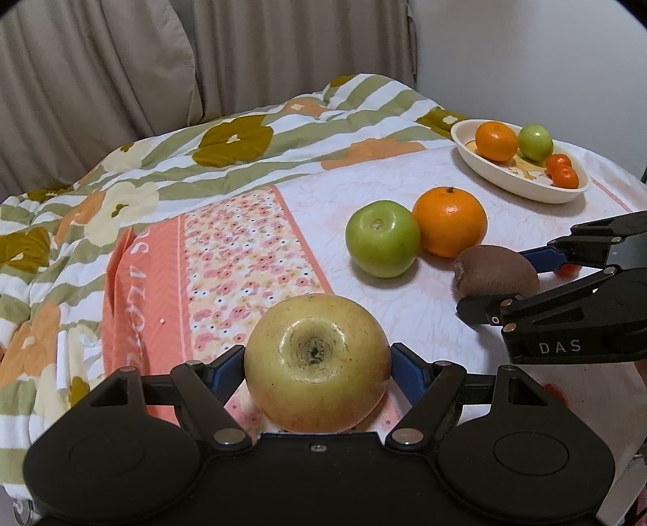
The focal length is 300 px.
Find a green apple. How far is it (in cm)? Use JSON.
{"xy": [383, 232], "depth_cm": 19.1}
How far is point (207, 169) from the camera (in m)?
0.768
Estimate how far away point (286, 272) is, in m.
0.233
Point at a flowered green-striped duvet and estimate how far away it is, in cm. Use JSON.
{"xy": [68, 367], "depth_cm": 38.2}
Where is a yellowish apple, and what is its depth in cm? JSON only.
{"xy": [318, 355], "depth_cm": 11.9}
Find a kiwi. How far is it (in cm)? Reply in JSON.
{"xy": [484, 269], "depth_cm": 17.3}
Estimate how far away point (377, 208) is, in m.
0.198
